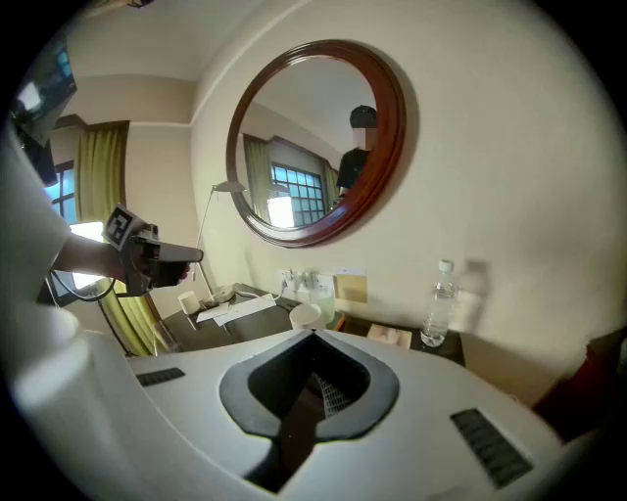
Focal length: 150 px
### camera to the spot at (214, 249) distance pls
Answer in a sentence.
Along the camera's viewing axis, the spot at (214, 249) is 1.052 metres out.

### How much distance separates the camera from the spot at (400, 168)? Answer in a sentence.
The spot at (400, 168) appears at a camera distance of 0.295 metres.

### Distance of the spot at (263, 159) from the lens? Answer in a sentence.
The spot at (263, 159) lies at roughly 0.528 metres from the camera.

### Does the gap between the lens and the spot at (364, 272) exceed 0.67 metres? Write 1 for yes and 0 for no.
0

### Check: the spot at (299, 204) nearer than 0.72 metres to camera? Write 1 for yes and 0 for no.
1

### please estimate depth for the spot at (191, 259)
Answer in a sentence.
Judging by eye, the spot at (191, 259) is 0.211 metres from the camera.

